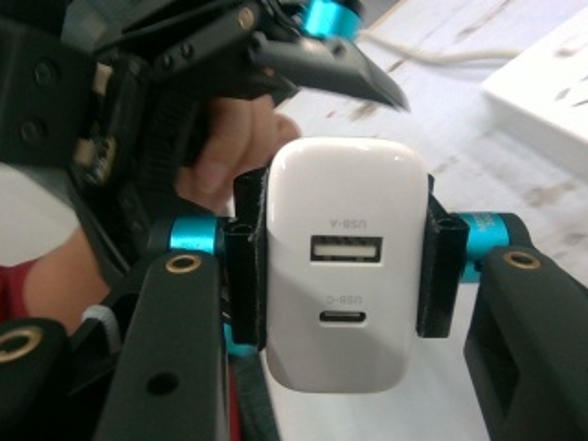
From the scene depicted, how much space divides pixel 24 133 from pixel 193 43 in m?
0.067

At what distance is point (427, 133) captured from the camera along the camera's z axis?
0.950 ft

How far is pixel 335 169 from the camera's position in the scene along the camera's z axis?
88 mm

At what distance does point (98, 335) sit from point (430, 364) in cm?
14.5

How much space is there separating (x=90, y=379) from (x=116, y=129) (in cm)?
11.2

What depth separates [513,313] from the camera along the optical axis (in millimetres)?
65

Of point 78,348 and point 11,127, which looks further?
point 11,127

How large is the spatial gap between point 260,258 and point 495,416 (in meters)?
0.054

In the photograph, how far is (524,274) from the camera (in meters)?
0.073

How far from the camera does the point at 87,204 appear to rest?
15.8 cm

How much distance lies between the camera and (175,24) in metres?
0.143

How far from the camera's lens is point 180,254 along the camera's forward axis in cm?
8.1

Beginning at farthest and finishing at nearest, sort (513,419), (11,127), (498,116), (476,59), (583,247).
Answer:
(476,59) → (498,116) → (583,247) → (11,127) → (513,419)

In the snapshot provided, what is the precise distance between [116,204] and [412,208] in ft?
0.394

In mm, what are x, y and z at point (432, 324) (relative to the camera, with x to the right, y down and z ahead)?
(33, 25, 95)

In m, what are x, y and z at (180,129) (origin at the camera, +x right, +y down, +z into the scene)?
(-0.046, -0.037, 0.161)

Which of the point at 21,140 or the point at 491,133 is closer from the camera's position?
the point at 21,140

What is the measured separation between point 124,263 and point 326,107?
0.340 metres

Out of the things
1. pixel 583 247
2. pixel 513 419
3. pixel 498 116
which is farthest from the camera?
pixel 498 116

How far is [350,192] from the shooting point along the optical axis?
89 millimetres

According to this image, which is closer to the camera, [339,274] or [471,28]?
[339,274]

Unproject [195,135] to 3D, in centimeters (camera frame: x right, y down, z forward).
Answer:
(-4.2, -3.6, 17.0)

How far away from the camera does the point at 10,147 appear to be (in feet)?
0.445
